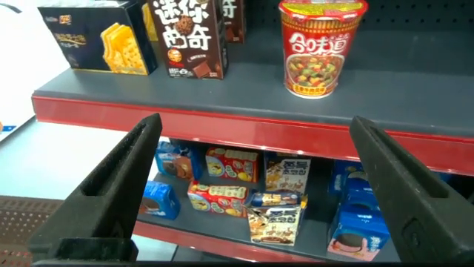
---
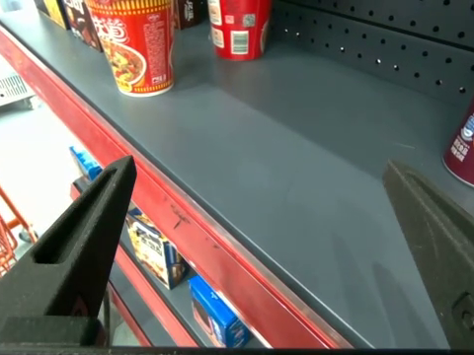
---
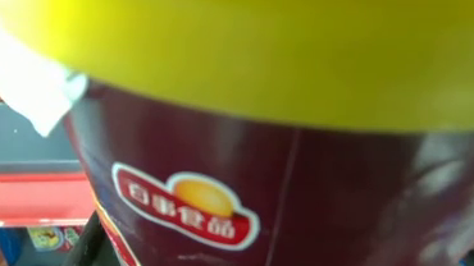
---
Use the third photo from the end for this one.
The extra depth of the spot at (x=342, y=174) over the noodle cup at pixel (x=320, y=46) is 0.351 m.
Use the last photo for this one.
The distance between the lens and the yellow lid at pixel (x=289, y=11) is 0.034 m.
